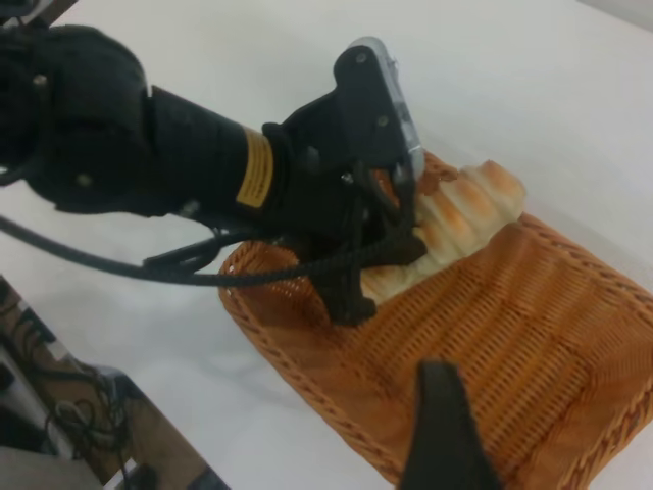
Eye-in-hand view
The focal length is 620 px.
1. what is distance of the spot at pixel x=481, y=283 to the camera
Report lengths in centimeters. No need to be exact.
approximately 51cm
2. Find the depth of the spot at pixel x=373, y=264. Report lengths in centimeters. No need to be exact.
approximately 38cm
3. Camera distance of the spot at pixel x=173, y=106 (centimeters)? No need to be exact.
approximately 29cm
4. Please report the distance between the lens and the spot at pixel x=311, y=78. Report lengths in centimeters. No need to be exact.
approximately 66cm
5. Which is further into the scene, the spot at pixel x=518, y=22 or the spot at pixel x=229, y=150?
the spot at pixel x=518, y=22
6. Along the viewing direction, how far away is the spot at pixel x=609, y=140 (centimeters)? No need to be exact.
approximately 55cm
